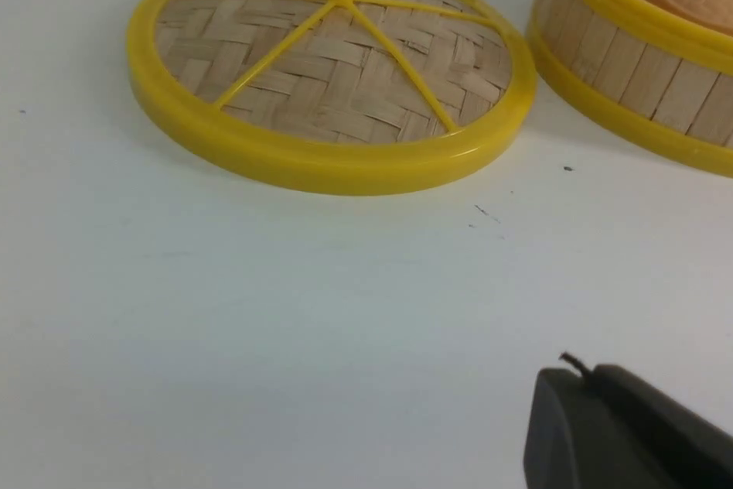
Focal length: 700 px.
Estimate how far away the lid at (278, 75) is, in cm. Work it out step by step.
Real size ≈ 20.3 cm
Endpoints: (131, 75), (536, 75)
Size in the image = 536 - 131 = 405 px
Distance from the camera = focal length * real size / size in the image = 700 * 20.3 / 405 = 35.1 cm
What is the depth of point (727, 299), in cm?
28.4
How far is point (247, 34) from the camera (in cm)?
33.8
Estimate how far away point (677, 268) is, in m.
0.293
